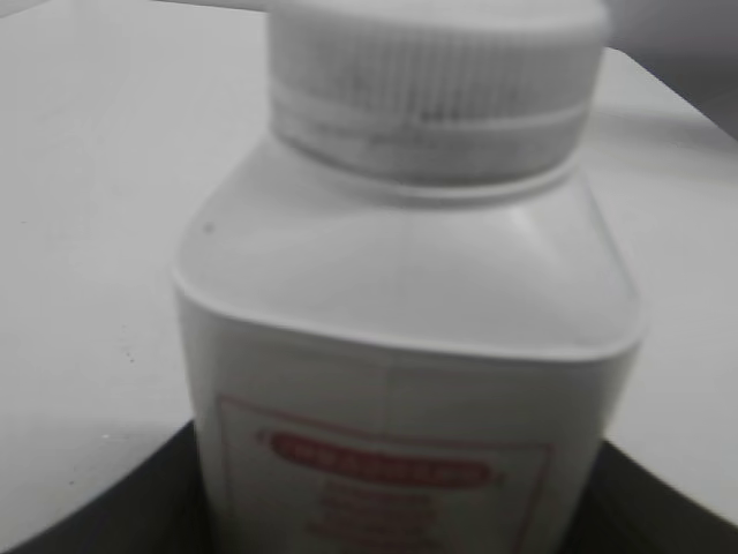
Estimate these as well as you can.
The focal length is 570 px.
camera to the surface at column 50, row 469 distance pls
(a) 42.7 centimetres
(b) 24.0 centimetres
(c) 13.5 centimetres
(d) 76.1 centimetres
c
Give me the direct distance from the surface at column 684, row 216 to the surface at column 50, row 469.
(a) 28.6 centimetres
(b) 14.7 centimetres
a
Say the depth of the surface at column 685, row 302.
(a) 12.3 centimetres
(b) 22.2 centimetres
b
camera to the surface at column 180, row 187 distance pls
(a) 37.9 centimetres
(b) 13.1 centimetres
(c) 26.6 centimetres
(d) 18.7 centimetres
c
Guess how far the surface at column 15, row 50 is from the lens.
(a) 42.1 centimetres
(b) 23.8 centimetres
a
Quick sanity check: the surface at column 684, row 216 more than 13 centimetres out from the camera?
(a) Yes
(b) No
a
